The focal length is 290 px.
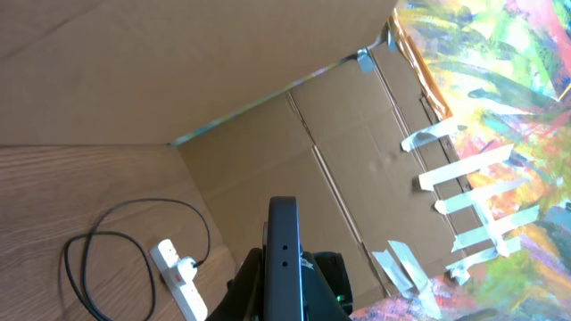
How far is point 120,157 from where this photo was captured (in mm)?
692

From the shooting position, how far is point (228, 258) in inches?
39.47

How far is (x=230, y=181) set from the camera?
102.4 centimetres

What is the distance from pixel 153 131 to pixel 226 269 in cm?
49.4

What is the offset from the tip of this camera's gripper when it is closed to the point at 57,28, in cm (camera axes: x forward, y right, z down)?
(18.0, -21.8, -16.0)

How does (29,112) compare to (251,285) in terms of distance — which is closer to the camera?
(251,285)

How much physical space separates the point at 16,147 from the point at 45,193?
0.082m

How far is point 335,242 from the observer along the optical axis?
3.300 feet

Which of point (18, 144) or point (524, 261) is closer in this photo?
point (18, 144)

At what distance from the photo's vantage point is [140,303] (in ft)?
1.764

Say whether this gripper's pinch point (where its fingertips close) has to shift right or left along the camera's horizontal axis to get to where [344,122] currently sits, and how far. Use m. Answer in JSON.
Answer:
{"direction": "right", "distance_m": 0.200}

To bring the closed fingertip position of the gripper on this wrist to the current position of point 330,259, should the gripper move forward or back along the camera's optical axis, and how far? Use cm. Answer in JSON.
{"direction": "forward", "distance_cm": 23.1}

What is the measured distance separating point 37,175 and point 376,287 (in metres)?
0.989

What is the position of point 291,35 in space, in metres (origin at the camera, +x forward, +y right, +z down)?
(0.558, 0.010, -0.243)

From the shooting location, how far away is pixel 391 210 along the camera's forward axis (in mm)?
986

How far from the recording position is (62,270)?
428mm

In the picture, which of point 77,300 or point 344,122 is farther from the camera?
point 344,122

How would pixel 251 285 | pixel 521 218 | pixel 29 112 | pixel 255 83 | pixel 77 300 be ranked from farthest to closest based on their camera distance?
pixel 521 218
pixel 255 83
pixel 77 300
pixel 29 112
pixel 251 285

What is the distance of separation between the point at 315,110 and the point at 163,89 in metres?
0.570

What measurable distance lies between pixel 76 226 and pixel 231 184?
0.563 m

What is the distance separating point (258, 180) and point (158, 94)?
54.0 centimetres

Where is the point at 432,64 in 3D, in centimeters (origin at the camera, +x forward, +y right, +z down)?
(95.8, 48.5, -32.1)

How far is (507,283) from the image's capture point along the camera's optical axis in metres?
0.970

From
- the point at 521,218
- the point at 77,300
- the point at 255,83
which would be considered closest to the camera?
the point at 77,300

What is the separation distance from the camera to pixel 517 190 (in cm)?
95.5

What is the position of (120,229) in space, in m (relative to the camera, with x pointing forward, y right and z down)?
(0.582, -0.334, 0.139)

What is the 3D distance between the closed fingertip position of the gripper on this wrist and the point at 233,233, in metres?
0.983
